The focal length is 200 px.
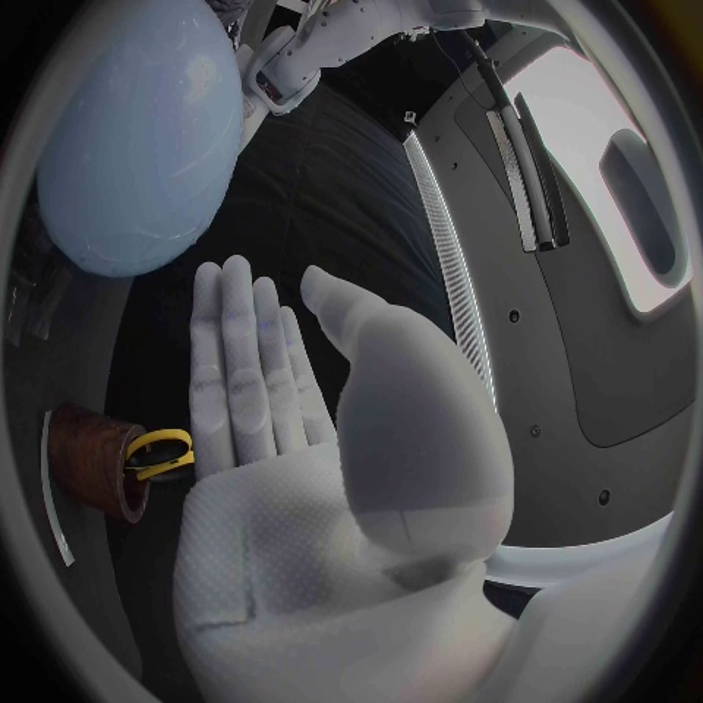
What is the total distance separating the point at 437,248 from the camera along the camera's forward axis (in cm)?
164.8

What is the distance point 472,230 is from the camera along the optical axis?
4.437ft

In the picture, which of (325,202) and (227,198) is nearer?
(227,198)

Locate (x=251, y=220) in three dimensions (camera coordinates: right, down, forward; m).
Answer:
(-0.405, -0.444, 0.708)

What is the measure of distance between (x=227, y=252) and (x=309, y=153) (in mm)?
899

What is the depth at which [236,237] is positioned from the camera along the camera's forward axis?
65.6 cm

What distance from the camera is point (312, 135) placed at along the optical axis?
113.7cm

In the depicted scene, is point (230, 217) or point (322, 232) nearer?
point (230, 217)

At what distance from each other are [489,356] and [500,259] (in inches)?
23.24

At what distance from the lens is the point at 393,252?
120.0cm

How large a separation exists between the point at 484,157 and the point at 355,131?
130.2cm

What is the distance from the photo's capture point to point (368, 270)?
1.016 m

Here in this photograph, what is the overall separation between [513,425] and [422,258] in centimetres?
116.1

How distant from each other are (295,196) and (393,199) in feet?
3.153

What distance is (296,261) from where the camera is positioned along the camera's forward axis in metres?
0.781

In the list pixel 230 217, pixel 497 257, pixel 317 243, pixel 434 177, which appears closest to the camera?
pixel 230 217

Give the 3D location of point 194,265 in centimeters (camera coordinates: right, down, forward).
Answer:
(-53.7, -24.0, 54.5)

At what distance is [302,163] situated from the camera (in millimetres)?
980

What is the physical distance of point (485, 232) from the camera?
1247 mm

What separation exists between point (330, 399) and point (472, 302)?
1.265 metres

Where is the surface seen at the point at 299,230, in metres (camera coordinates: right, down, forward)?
(-0.218, -0.447, 0.832)

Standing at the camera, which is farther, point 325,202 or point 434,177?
point 434,177

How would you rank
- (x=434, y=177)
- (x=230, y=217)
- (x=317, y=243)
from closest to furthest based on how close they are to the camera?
(x=230, y=217) < (x=317, y=243) < (x=434, y=177)
